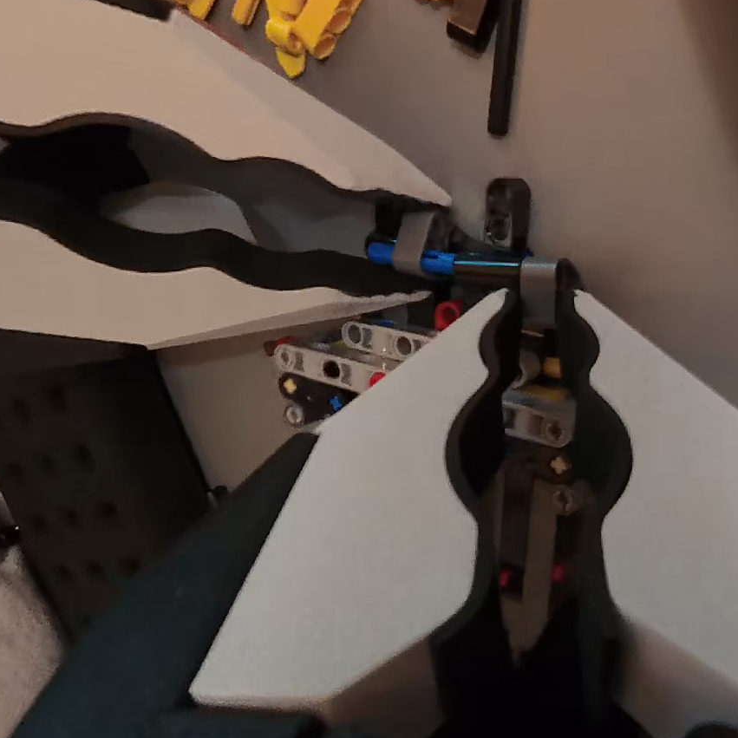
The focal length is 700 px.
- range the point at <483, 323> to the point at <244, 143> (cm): 6.3
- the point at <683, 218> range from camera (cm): 14.3
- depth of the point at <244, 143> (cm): 14.9
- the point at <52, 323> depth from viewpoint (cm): 16.6
